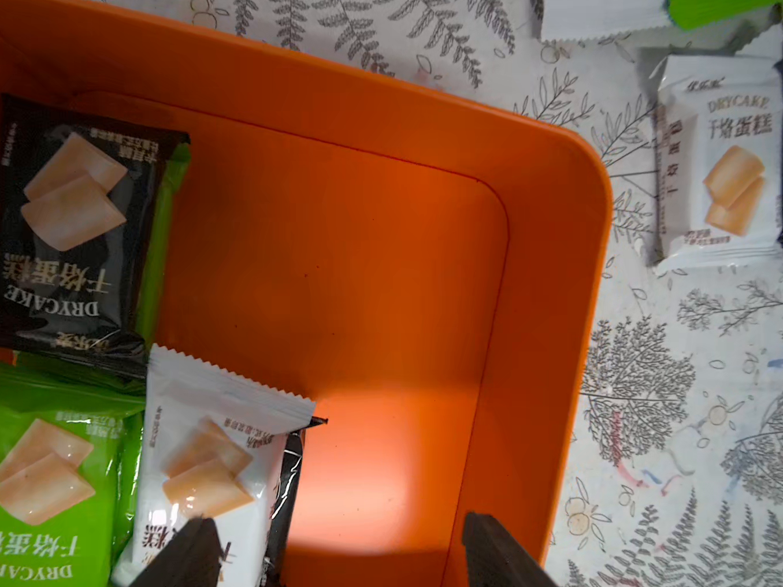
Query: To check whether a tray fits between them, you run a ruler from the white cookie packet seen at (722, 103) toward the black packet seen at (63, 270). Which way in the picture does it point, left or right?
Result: left
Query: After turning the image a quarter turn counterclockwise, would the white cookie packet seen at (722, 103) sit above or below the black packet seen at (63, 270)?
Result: above
